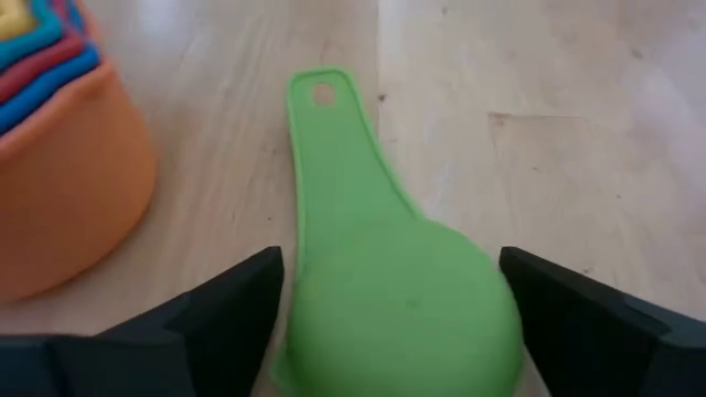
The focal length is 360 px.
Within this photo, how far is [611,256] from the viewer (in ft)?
0.334

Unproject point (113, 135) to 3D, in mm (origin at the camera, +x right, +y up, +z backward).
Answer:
(-59, 16, -87)

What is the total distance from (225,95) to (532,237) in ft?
0.368

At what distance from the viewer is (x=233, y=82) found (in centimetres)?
13.1

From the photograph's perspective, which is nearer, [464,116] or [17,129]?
[17,129]

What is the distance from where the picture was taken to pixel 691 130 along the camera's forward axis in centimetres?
12.9

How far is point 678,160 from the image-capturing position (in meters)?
0.121

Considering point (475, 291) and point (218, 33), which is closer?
point (475, 291)

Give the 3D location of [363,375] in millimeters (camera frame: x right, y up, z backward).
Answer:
(2, -38, -77)

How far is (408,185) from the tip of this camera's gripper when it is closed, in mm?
24

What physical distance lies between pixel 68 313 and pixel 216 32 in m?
0.114

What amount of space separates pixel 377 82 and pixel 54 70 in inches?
3.77

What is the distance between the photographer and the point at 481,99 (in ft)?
0.433

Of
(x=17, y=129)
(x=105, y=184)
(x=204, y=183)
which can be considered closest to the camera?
(x=17, y=129)

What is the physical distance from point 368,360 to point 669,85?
0.523 feet

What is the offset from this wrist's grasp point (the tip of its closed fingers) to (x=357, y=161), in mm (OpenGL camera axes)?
(-9, 31, -6)

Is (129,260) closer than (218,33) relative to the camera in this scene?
Yes

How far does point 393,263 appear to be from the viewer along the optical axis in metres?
0.092

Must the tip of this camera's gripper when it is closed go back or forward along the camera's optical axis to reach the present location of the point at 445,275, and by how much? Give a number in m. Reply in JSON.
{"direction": "back", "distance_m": 0.019}

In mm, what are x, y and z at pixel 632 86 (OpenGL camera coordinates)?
(110, 45, -140)

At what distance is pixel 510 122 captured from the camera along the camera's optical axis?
127mm

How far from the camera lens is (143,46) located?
0.139 m

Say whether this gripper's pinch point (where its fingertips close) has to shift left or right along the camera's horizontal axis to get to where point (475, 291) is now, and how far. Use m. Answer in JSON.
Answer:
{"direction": "right", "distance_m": 0.020}

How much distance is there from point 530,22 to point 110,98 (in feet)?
0.544

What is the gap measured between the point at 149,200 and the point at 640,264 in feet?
0.471

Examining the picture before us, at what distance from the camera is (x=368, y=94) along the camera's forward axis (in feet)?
0.432

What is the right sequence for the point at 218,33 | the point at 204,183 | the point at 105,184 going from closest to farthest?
1. the point at 105,184
2. the point at 204,183
3. the point at 218,33
